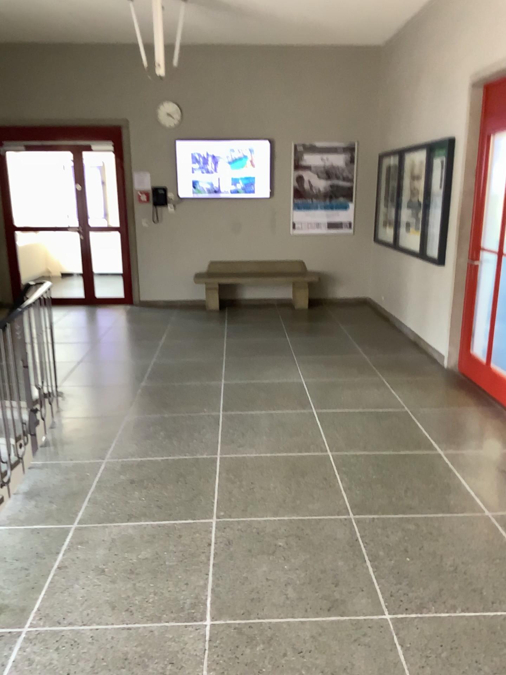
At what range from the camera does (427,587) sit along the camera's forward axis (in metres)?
2.28

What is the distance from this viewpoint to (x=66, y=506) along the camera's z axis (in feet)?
9.47

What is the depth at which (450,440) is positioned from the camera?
361 cm

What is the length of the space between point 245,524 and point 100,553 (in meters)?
0.69

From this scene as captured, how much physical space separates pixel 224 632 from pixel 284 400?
2.31 meters

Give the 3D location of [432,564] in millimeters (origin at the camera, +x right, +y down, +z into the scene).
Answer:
(782, 1016, 2422)

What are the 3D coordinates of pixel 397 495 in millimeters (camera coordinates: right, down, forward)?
(776, 879, 2965)

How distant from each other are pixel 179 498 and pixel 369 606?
1168 mm

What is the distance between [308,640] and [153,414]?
2.29 m

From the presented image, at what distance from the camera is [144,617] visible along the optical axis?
2.14 meters

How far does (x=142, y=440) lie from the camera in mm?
3641

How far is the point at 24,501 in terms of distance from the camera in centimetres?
293

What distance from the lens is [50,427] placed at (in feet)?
12.6

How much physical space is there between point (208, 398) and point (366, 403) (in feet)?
3.98

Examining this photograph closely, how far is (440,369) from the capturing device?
16.3ft

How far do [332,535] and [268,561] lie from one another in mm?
358

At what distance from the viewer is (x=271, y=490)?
3.04m

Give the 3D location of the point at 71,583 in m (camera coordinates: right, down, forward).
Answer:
(-0.76, 1.06, 2.34)
